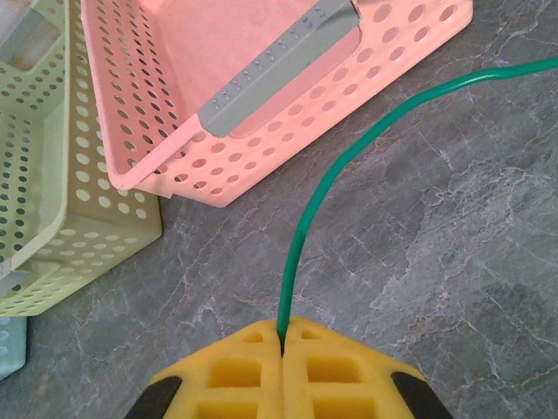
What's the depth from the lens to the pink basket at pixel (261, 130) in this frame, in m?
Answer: about 0.187 m
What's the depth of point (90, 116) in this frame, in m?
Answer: about 0.256 m
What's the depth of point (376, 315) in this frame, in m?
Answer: about 0.174 m
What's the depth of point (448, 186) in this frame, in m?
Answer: about 0.171 m
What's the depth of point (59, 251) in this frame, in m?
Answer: about 0.236 m
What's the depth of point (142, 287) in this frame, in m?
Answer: about 0.273 m
